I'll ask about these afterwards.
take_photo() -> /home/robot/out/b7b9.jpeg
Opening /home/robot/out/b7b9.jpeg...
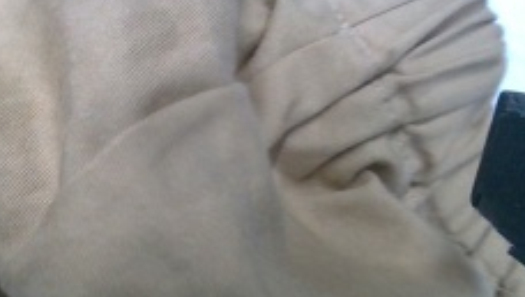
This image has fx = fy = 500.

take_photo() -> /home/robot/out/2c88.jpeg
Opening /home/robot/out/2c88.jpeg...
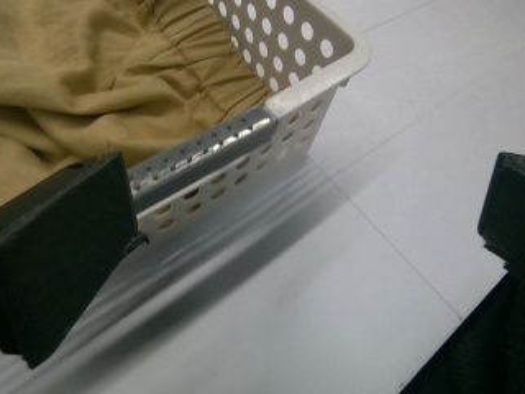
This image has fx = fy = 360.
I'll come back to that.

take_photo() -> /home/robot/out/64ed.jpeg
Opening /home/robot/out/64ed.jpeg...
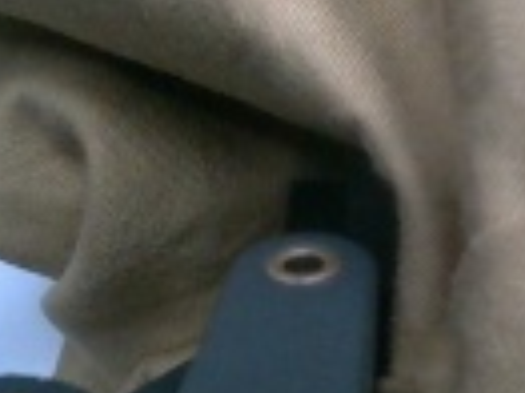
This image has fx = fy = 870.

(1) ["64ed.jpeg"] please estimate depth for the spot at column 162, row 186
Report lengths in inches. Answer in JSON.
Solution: {"result_in": 3.9}
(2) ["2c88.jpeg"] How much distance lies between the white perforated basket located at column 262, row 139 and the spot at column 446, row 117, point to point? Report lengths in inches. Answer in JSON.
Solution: {"result_in": 7.4}
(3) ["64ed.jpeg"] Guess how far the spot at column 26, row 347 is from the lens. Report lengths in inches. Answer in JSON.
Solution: {"result_in": 8.6}
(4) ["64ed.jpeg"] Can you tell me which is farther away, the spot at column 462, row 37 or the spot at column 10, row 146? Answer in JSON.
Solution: {"result": "spot at column 10, row 146"}
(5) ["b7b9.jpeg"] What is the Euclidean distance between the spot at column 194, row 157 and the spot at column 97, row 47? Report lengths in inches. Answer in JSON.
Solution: {"result_in": 0.7}
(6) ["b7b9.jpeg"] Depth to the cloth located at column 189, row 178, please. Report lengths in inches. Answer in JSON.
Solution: {"result_in": 2.5}
